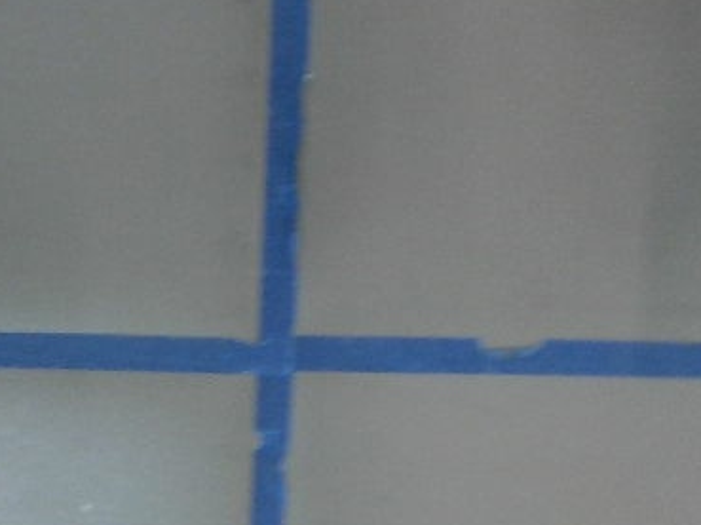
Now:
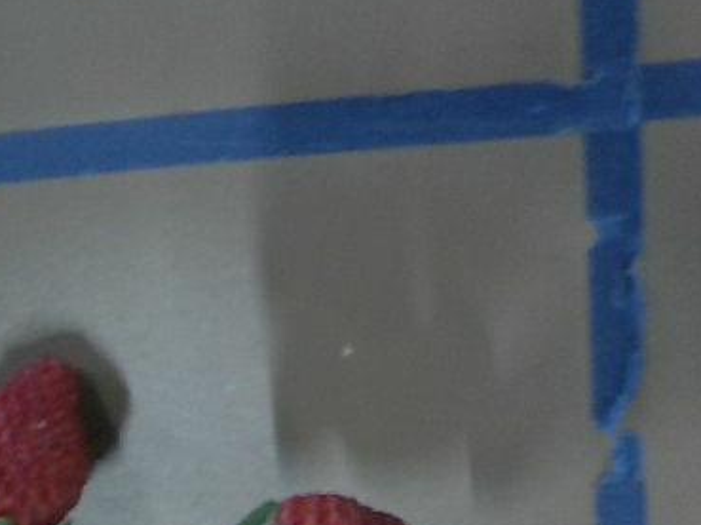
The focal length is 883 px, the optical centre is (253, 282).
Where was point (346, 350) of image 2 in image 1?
[85, 507]
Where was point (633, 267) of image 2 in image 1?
[282, 466]
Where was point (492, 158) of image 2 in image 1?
[195, 386]
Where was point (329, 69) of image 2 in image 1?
[89, 314]
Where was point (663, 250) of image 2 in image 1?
[302, 456]
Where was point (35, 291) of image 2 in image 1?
out of view
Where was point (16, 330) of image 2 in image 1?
out of view
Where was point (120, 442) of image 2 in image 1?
out of view
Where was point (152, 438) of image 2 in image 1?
out of view
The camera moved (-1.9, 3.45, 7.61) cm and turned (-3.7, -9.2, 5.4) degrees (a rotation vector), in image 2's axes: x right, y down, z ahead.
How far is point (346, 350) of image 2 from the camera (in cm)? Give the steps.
Match in image 1: (85, 507)
Lens distortion: small
Corrected for the turn = (85, 507) rotated by (3.7, 9.2, -5.4) degrees = (248, 452)
Shift in y = 452 - 350 = 102 px
Pixels from centre = 452 - 282 = 170 px
Depth = (focal length * move down - pixels from centre * move ahead) / shift = (883 * 3.45 - 170 * 7.61) / 102 = (3046.35 - 1293.7) / 102 = 1752.65 / 102 = 17.2 cm
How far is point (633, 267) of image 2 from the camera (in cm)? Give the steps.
Match in image 1: (282, 466)
Lens distortion: small
Corrected for the turn = (282, 466) rotated by (3.7, 9.2, -5.4) degrees = (439, 400)
Shift in x = 439 - 633 = -194 px
Pixels from centre = 439 - 253 = 186 px
Depth = (focal length * move right - pixels from centre * move ahead) / shift = (883 * (-1.9) - 186 * 7.61) / (-194) = (-1677.7 - 1415.46) / (-194) = -3093.16 / (-194) = 15.9 cm
